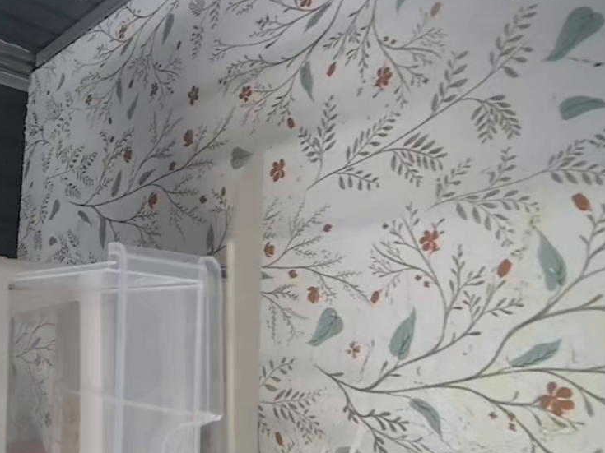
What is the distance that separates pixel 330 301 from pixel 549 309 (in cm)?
14.3

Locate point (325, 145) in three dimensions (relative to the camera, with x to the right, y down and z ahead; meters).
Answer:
(0.014, -0.057, 0.420)

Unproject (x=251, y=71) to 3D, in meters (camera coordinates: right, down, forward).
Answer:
(-0.048, -0.126, 0.482)

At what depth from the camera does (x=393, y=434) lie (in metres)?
0.357

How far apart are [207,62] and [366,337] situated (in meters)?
0.291

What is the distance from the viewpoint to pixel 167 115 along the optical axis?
0.551 meters

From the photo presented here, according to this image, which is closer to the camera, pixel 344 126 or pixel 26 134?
pixel 344 126

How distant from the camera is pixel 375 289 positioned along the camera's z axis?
1.242 ft

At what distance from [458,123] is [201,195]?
24.2 centimetres

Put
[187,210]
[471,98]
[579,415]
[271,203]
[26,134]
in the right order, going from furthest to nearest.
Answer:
[26,134], [187,210], [271,203], [471,98], [579,415]

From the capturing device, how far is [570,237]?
12.19 inches

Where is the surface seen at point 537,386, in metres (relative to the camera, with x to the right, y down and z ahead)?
(0.123, 0.080, 0.310)

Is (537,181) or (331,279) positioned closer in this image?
(537,181)

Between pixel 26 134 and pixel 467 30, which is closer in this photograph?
pixel 467 30

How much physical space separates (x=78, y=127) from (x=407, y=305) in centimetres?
49.6

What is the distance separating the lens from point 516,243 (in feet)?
1.070

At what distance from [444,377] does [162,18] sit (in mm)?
444

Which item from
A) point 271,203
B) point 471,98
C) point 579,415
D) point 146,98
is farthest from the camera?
point 146,98

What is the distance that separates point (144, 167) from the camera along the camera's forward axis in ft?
1.856

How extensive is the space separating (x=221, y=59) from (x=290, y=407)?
29.4cm

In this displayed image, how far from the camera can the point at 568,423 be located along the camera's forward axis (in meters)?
0.299

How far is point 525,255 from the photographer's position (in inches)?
12.68

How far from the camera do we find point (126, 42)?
24.62 inches
